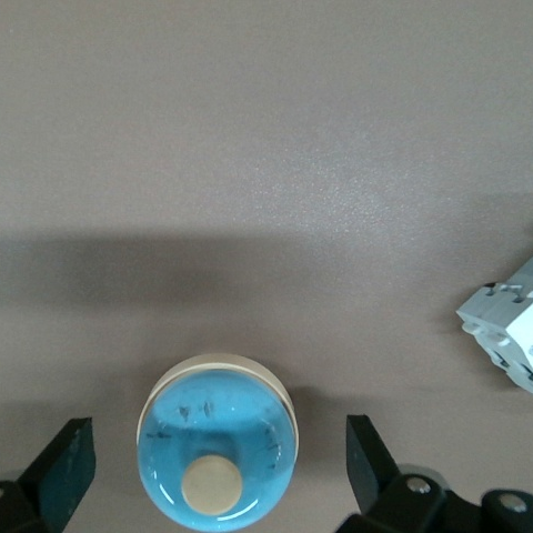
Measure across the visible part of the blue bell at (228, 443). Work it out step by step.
Physical size ~ 5.6 cm
Opposite edges: (137, 443), (298, 443)
Apparent size = 298 - 137 = 161 px
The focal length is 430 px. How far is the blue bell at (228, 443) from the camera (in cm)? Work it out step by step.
Depth = focal length * physical size / apparent size = 430 * 5.6 / 161 = 15.0 cm
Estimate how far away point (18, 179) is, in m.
0.168
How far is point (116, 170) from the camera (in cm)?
16.8
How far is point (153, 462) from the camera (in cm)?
14.5
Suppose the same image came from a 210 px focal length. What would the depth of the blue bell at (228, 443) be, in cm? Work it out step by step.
Depth = focal length * physical size / apparent size = 210 * 5.6 / 161 = 7.3 cm
